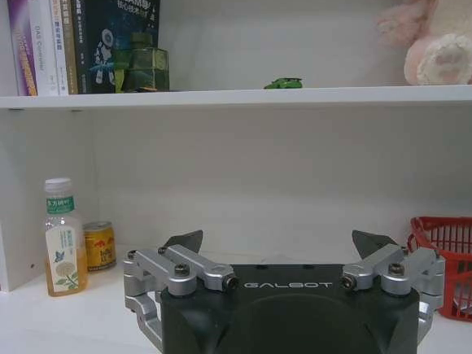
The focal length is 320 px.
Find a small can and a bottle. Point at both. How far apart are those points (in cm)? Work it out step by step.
Small can: pixel (98, 232), depth ≈ 63.1 cm
Bottle: pixel (66, 258), depth ≈ 55.1 cm
Offset in the image plane ≈ 3.2 cm
Depth offset = 63.1 - 55.1 = 8.0 cm
Total distance = √(offset in the image plane² + depth offset²) = √(3.2² + 8.0²) = 8.6 cm
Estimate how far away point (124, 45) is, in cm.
60.9
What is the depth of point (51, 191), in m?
0.545
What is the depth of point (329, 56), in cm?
62.6
